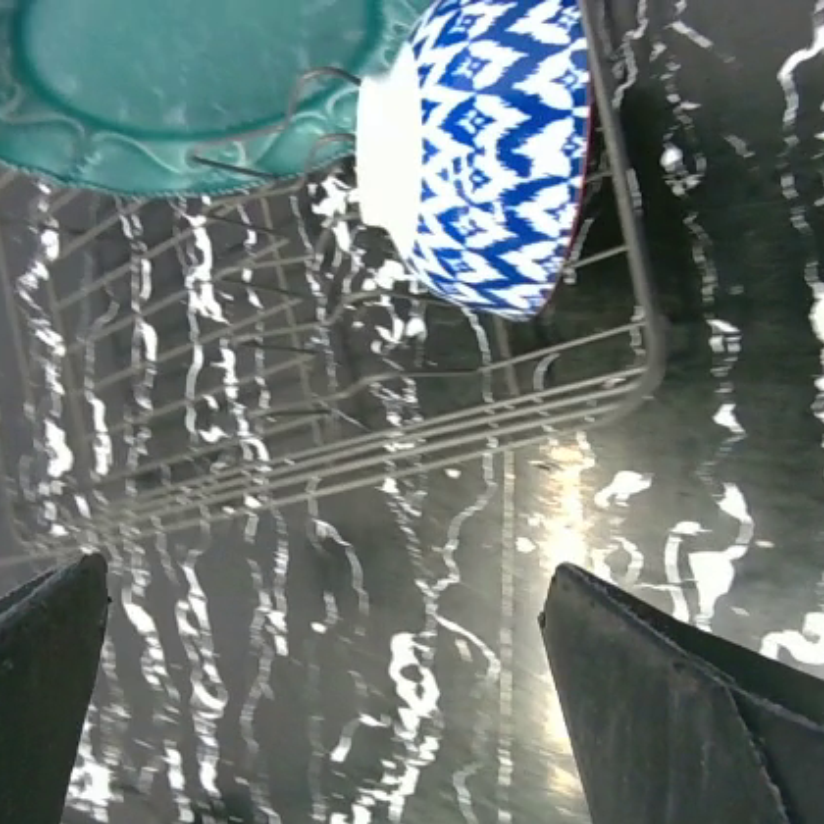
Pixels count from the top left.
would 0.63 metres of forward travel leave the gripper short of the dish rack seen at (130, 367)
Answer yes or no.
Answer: No
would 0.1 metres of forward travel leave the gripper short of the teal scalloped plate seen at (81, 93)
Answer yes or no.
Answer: Yes
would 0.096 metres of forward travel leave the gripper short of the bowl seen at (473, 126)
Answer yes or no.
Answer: Yes
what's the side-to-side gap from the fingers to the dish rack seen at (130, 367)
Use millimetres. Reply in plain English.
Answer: Laterally, the dish rack seen at (130, 367) lies away from the gripper tips by 127 millimetres left.
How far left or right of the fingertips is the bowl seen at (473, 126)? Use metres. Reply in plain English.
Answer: The lateral shift required before the jaws line up with the bowl seen at (473, 126) is 0.044 metres right.
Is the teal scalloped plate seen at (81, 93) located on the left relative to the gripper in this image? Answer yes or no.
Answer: Yes
